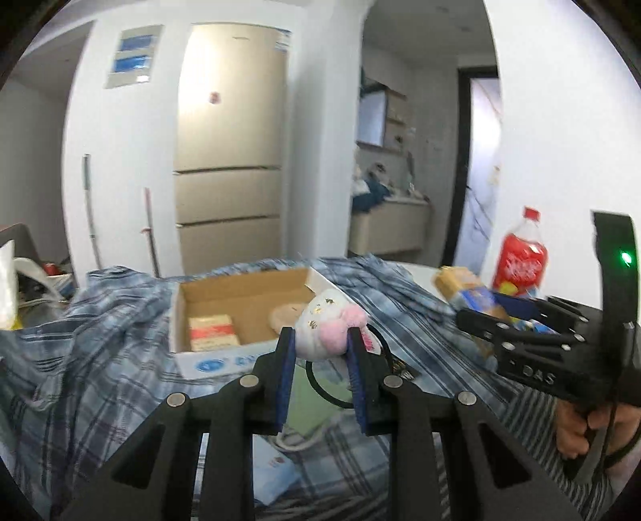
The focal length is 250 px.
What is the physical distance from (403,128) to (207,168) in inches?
72.65

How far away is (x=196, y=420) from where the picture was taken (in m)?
0.057

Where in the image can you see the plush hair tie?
(326,326)

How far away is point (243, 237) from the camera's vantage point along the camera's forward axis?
1.178m

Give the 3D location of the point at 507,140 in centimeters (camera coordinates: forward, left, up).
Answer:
(43.4, -48.8, 33.7)

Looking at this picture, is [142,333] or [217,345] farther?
[142,333]

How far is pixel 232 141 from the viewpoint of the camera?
0.975m

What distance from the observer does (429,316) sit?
36.5 cm

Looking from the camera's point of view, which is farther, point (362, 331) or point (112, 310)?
point (112, 310)

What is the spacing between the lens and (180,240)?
3.365ft

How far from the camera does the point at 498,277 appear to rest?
33.0 centimetres

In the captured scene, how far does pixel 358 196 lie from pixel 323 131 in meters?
0.474

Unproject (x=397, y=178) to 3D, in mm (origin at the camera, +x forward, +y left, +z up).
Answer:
(2129, -722, 868)

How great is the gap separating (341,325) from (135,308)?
0.346 m

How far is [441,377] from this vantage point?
0.826 feet

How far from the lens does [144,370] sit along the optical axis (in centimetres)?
20.7

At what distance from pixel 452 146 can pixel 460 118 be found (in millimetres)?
289

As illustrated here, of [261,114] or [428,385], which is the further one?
[261,114]
